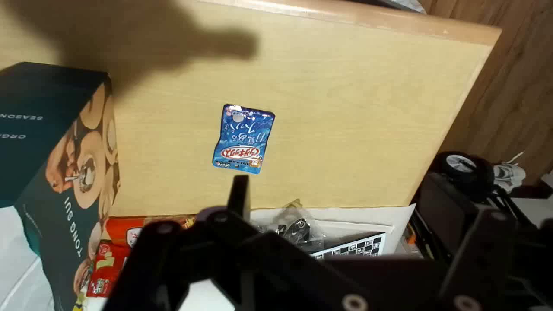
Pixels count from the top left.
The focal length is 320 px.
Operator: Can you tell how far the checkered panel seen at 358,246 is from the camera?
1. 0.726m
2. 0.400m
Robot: 1.
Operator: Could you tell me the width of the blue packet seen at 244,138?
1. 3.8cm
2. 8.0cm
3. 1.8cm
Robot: 2.
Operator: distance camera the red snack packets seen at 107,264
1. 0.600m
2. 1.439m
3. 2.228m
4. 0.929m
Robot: 1.
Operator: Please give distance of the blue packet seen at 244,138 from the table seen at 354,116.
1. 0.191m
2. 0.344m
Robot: 1.
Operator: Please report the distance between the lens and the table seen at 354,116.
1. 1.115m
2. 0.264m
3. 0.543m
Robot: 3.
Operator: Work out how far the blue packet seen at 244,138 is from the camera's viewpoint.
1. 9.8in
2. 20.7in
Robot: 2.
